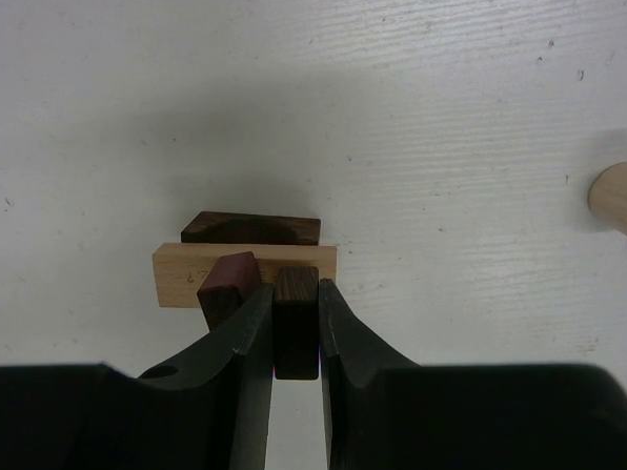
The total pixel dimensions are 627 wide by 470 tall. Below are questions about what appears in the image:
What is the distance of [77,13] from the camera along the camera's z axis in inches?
6.88

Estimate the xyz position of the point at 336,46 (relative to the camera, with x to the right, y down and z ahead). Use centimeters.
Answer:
(1.0, -7.9, 17.5)

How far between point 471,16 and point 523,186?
7.8 centimetres

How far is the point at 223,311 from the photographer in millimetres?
140

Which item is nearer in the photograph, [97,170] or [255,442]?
[255,442]

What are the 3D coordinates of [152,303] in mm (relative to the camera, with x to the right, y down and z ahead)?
(-88, 37, 226)

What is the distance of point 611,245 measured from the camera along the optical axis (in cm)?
19.9

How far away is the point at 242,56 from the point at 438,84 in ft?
0.28

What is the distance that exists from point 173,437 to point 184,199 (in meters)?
0.16

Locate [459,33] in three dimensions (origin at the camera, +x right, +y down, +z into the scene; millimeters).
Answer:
(60, -83, 170)

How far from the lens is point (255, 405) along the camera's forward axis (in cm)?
10.1

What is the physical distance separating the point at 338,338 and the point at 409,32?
0.452 ft

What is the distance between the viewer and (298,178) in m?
0.20

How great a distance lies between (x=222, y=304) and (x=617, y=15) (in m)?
0.19

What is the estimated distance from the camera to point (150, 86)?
0.605ft

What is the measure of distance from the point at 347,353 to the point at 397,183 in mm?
127

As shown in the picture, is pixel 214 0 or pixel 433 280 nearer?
pixel 214 0

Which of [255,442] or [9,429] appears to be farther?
[255,442]

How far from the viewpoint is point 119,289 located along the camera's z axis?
8.81 inches

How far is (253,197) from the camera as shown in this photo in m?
0.20

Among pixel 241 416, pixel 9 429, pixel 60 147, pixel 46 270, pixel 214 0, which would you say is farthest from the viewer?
pixel 46 270

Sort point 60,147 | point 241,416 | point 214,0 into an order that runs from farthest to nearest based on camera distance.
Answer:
point 60,147 → point 214,0 → point 241,416

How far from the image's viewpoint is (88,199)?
20.6cm
